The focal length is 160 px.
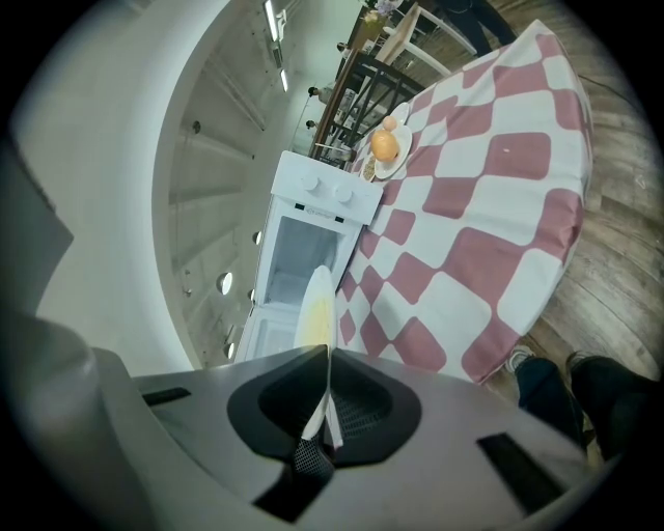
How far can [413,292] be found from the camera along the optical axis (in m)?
0.22

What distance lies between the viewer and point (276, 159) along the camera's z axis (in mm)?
4124

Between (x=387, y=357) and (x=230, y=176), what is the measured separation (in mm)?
4931

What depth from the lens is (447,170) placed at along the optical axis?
188 millimetres

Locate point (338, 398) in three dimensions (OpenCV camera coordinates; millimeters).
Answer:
(7, 88, 86)

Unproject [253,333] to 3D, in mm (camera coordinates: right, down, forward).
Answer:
(-202, 181, 379)

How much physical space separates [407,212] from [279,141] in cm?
543.5

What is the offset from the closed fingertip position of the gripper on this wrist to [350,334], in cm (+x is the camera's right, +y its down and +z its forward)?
(6.0, 11.8, 26.5)

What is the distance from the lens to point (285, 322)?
1.499 feet

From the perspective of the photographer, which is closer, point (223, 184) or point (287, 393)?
point (287, 393)

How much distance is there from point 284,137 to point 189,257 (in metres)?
4.26

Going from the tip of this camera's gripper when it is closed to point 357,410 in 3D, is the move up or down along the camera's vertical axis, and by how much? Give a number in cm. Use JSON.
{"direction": "down", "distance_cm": 2.9}

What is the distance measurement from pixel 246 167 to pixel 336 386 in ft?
18.19

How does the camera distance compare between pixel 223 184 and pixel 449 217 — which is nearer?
pixel 449 217

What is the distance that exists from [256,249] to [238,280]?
1.41 m

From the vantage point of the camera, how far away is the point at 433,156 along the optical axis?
21.8cm

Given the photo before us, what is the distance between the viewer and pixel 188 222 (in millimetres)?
2491

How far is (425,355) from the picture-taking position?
17.0cm

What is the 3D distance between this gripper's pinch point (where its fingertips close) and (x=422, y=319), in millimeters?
163

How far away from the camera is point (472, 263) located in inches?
5.59

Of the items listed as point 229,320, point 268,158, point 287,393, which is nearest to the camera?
point 287,393

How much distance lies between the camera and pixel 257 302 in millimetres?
461

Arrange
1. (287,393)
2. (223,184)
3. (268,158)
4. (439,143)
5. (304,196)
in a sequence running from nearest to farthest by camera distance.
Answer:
1. (287,393)
2. (439,143)
3. (304,196)
4. (223,184)
5. (268,158)

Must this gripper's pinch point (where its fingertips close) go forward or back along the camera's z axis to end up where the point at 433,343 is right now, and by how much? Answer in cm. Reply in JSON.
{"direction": "forward", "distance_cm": 5.9}

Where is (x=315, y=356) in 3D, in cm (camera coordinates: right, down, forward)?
(-0.8, 5.6, 8.9)

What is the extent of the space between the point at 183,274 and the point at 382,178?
3.92 meters

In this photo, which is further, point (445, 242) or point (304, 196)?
point (304, 196)
